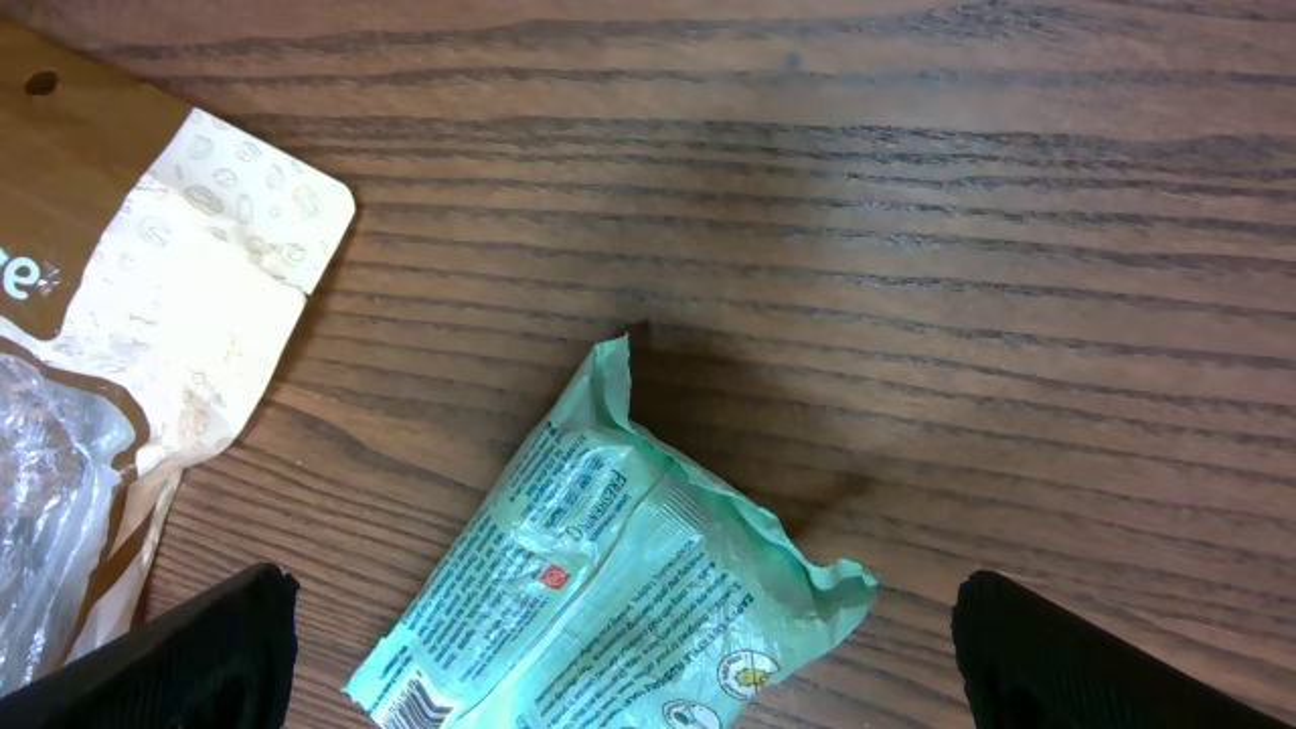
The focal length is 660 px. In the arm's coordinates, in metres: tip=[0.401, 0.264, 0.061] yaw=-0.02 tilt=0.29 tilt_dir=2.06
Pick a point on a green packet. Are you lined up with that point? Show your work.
Green packet: pixel (622, 600)
Going straight down, the gripper lands at: (668, 508)
Error right in the image ≈ -0.010 m
Error up in the image ≈ -0.020 m
Image right, in the arm's axes = (cos(yaw), sin(yaw)) = (cos(-0.02), sin(-0.02)) = (1.000, -0.020)
Image up, in the arm's axes = (-sin(yaw), cos(yaw)) = (0.020, 1.000)
Move = error right · image right + error up · image up = -0.010 · (1.000, -0.020) + (-0.020) · (0.020, 1.000) = (-0.010, -0.020) m
New position = tip + move = (0.401, 0.264) + (-0.010, -0.020) = (0.391, 0.244) m
Distance to move = √((-0.010)² + (-0.020)²) = 0.022 m
Lined up (within 0.02 m)? 0.022 ≥ 0.02, so no
